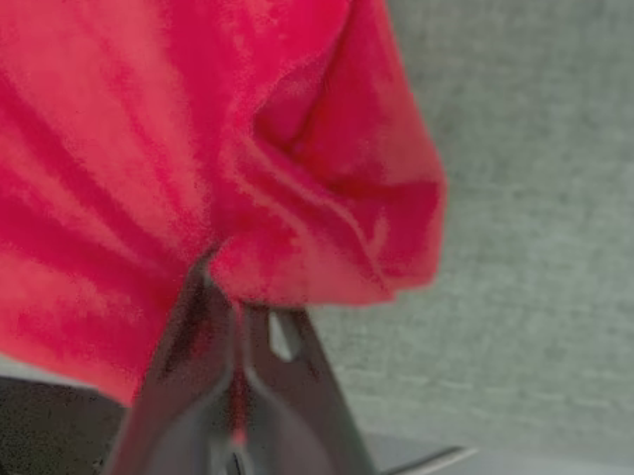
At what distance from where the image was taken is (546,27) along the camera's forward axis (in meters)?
0.089

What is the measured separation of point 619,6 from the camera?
0.088m

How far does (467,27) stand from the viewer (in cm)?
8.9

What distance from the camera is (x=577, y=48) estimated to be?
0.294 ft
